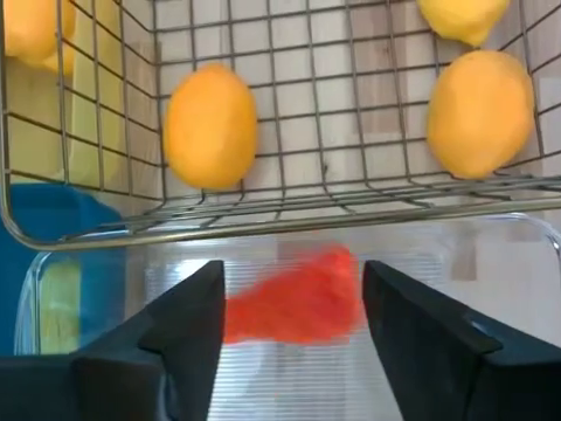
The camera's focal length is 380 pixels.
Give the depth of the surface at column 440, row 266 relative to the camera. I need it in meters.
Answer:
0.259 m.
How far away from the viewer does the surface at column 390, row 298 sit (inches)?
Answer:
3.5 in.
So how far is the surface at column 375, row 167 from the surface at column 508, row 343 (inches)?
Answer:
8.3 in.
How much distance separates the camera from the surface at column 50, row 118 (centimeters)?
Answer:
27.5 cm.
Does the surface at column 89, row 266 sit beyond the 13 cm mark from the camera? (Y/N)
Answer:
Y.
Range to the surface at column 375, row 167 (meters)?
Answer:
0.266 m.
